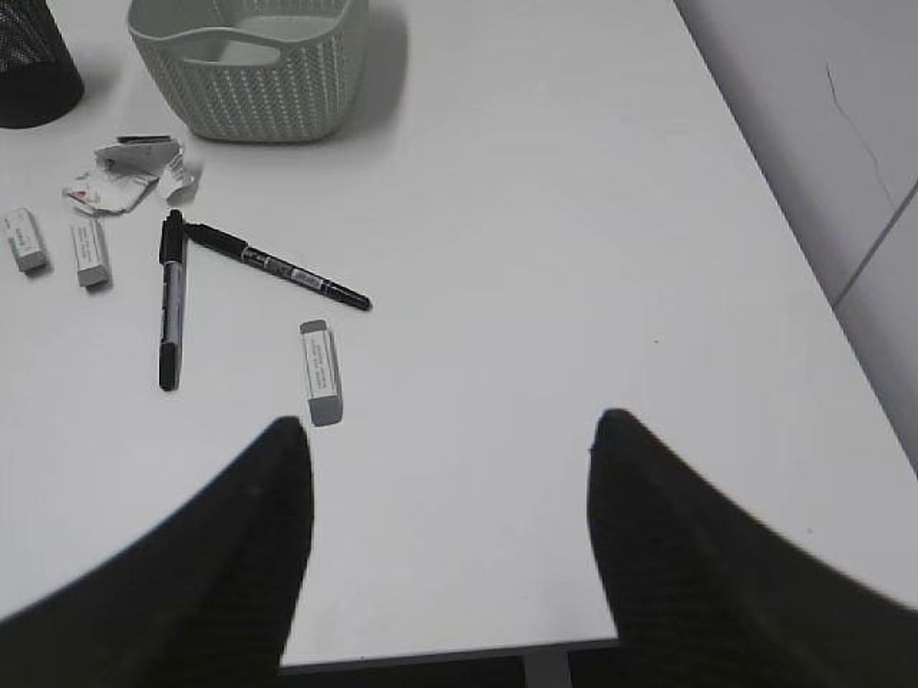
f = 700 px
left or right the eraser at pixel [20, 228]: left
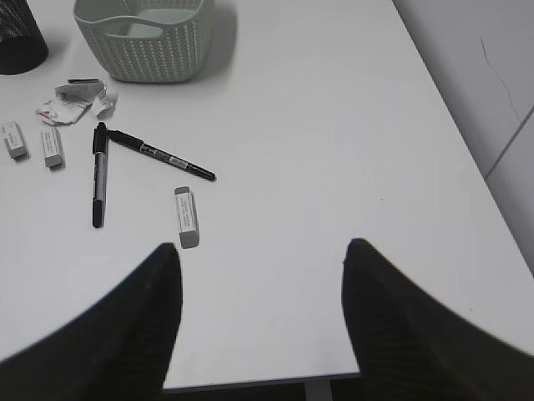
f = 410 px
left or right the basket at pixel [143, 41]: left
